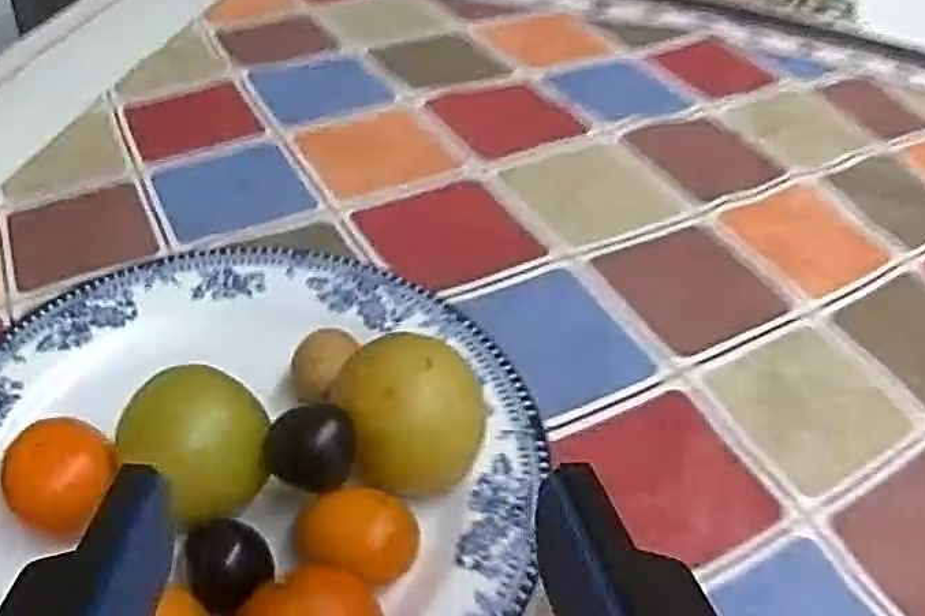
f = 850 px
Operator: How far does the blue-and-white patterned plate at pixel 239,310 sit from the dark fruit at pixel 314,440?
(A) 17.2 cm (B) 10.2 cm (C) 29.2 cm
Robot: B
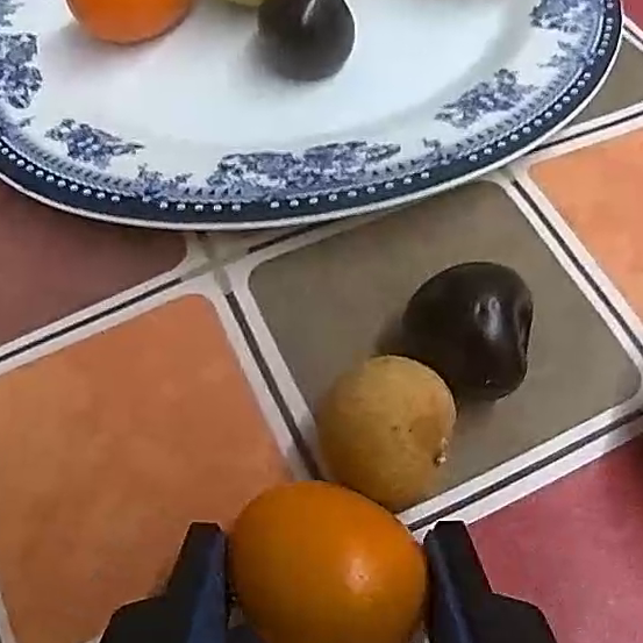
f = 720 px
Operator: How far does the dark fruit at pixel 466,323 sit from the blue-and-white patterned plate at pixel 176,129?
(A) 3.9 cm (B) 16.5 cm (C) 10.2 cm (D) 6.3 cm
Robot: C
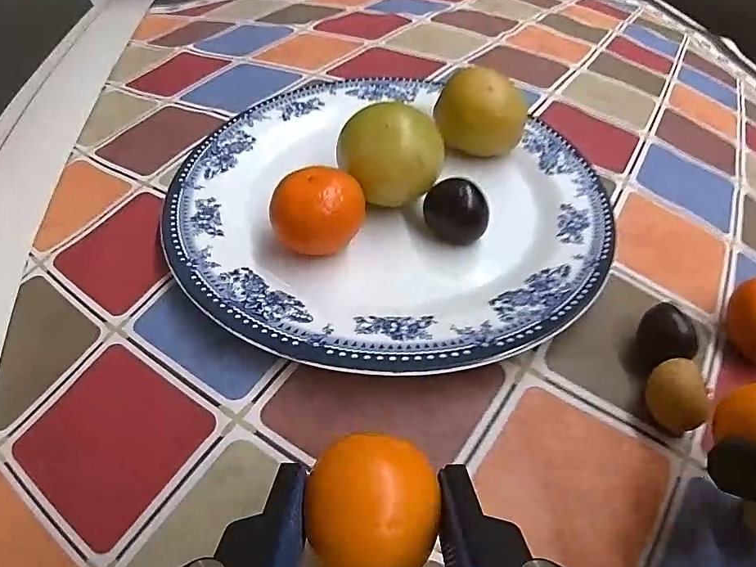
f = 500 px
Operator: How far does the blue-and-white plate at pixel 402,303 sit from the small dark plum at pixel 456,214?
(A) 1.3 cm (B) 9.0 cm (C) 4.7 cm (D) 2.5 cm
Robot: C
